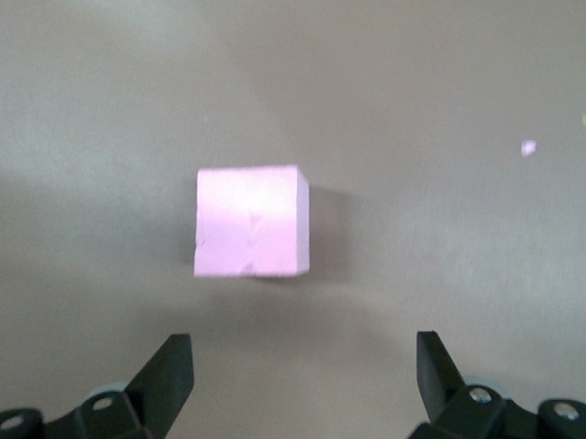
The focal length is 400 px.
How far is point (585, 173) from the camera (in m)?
0.28
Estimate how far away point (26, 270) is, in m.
0.29
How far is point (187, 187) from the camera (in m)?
0.29
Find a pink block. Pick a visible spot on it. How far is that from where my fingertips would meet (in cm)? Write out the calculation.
Where the fingertips would meet: pixel (305, 338), depth ≈ 16.4 cm
Pink block: pixel (252, 210), depth ≈ 23.0 cm
Ahead = object depth - fingertip depth = 23.0 - 16.4 = 6.6 cm
Right of the fingertips ≈ -3.5 cm
Down from the fingertips ≈ -5.0 cm
Straight-line distance = √(ahead² + right² + down²) = √(6.6² + (-3.5)² + (-5.0)²) = 9.0 cm
